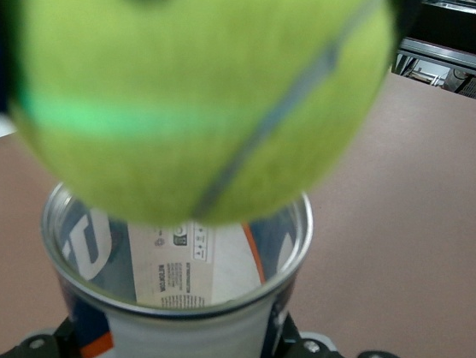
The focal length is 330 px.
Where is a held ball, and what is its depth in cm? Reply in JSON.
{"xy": [202, 97], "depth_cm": 6.6}
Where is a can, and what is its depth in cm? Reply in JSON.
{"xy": [178, 327], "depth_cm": 8.7}
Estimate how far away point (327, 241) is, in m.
0.390
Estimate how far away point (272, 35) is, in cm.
6.2
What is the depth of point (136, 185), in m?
0.076
